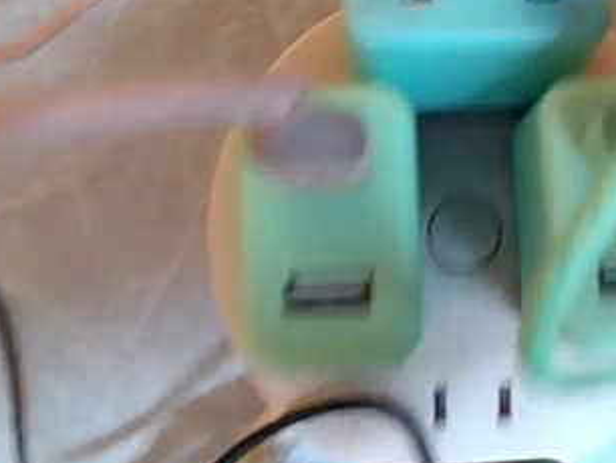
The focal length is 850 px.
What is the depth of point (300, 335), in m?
0.116
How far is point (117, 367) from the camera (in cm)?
18.5
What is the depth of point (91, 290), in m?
0.187
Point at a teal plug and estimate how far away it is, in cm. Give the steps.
Pixel: (333, 288)
Endpoints: (242, 232), (419, 227)
Apparent size = sqrt((419 - 242)^2 + (232 - 227)^2) = 177 px
Physical size ≈ 2.5 cm
Distance = focal length * physical size / apparent size = 850 * 2.5 / 177 = 12.0 cm
